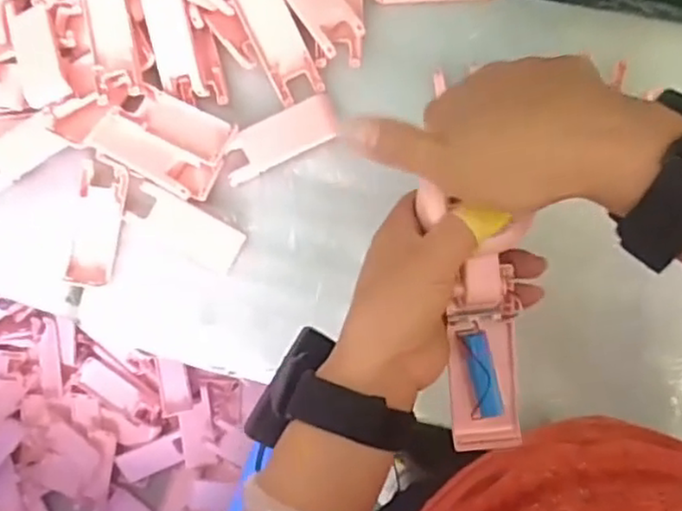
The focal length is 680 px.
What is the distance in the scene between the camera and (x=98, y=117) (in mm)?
589

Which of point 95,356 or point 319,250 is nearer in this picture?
point 319,250

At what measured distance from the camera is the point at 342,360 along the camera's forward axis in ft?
1.12

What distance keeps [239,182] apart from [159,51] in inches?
5.08

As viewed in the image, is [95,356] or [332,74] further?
[95,356]

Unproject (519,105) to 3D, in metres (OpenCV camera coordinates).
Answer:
(0.078, -0.065, 0.303)

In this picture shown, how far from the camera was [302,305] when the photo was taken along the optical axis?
21.99 inches

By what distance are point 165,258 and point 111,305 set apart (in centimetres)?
6.2

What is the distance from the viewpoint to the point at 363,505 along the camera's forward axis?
0.34 meters

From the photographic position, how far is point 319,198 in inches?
22.46

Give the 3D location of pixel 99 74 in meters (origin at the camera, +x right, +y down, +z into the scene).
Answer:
(-0.201, -0.150, 0.587)

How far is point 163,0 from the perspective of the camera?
1.901 feet

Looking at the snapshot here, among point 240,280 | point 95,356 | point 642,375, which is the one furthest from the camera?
point 95,356

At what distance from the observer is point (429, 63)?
579 millimetres

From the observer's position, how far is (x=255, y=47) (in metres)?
0.58

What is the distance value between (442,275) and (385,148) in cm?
6.9

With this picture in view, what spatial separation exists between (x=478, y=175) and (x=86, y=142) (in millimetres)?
397

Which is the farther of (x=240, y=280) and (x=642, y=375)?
(x=240, y=280)

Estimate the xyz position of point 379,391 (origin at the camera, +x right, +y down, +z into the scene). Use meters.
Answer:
(0.019, 0.067, 0.329)

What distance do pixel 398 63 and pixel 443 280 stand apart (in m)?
0.30

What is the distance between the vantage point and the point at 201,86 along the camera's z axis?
586mm

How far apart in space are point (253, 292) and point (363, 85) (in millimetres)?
197

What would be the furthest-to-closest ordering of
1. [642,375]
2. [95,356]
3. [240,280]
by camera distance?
[95,356]
[240,280]
[642,375]
